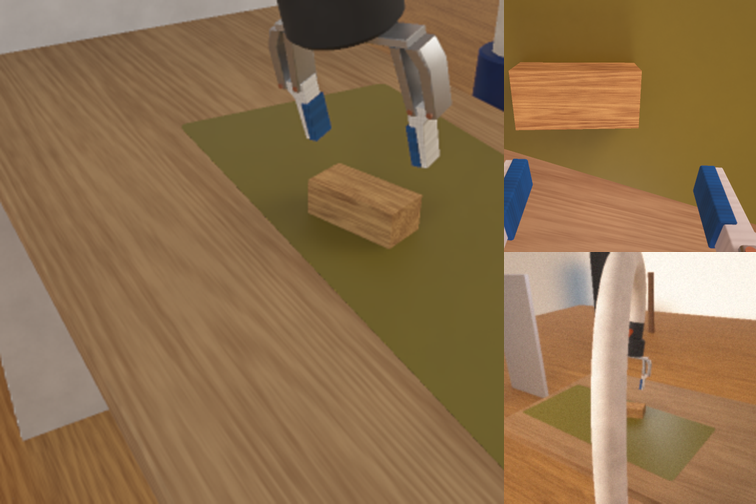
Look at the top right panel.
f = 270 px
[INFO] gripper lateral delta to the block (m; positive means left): +0.026
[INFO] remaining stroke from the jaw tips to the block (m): 0.056
